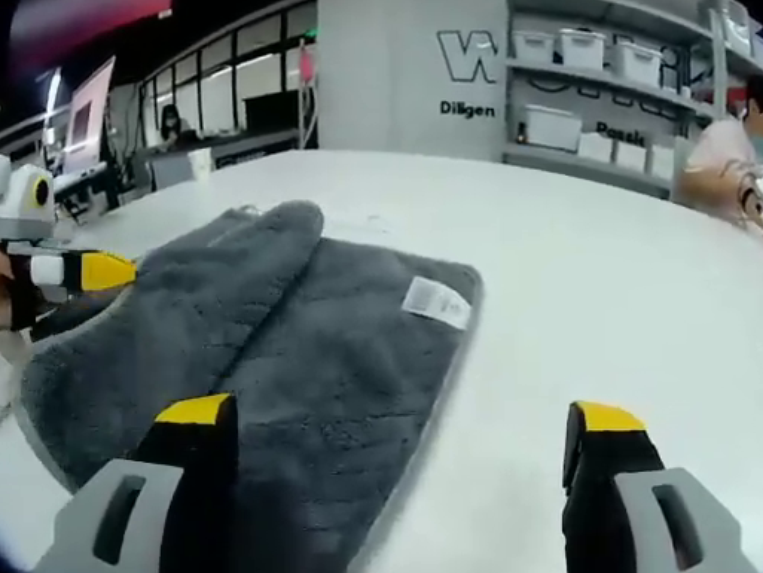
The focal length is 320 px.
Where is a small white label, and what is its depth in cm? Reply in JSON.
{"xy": [432, 299], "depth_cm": 23.6}
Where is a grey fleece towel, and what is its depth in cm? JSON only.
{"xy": [277, 314], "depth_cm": 22.6}
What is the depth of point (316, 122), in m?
2.657
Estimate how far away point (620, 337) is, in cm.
20.0
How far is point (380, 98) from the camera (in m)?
2.475
